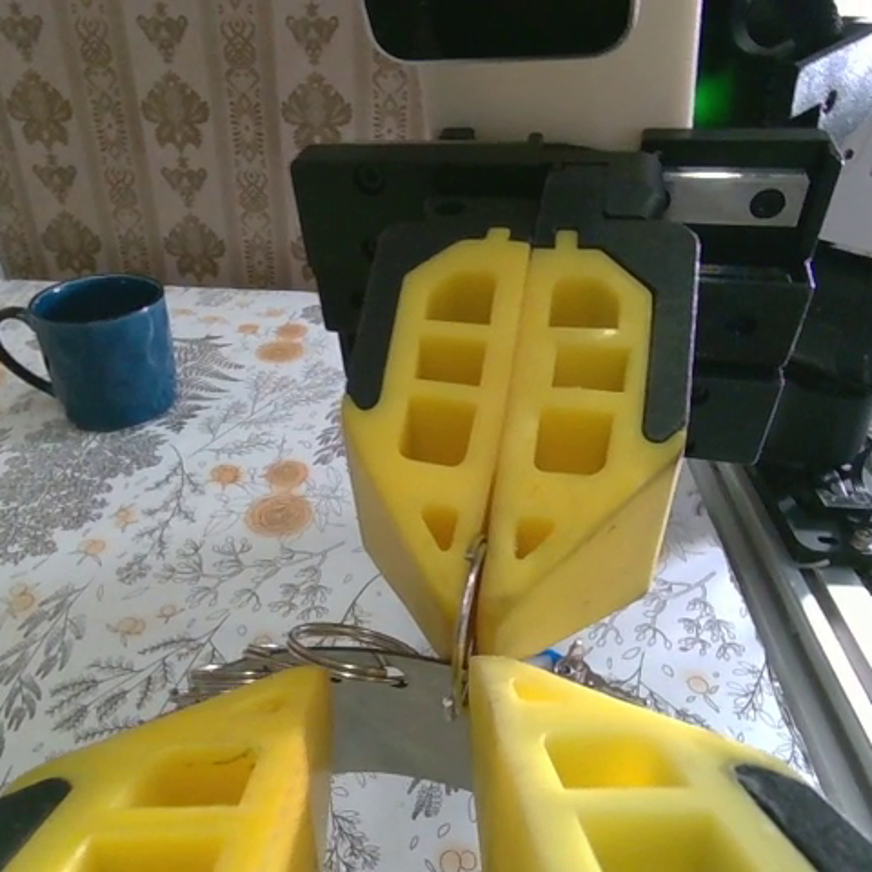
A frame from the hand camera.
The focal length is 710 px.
Q: Euclidean distance, fingertips → the flat metal tag @ (389,729), in mm? Tell me briefly.
A: 16 millimeters.
